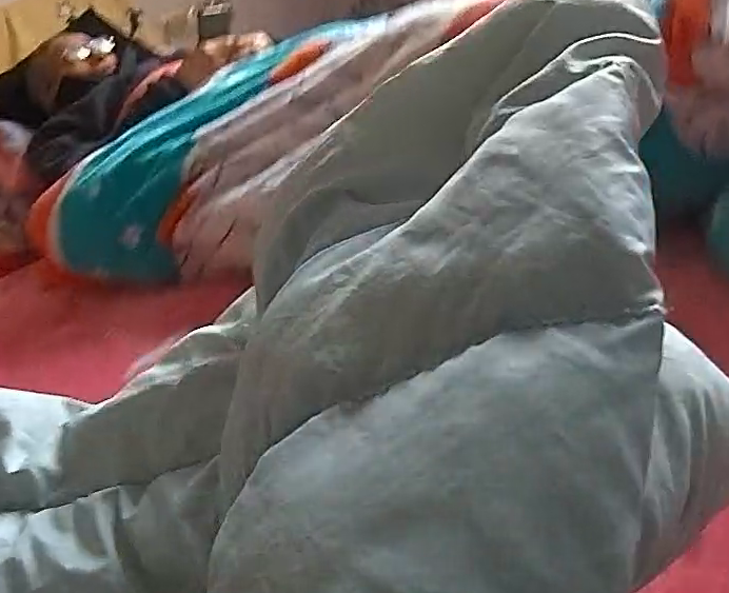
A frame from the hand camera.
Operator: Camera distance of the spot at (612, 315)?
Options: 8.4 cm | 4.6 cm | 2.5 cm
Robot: 8.4 cm
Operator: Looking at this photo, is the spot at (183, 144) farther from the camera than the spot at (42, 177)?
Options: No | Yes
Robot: No
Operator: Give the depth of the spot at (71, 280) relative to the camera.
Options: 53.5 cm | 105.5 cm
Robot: 105.5 cm
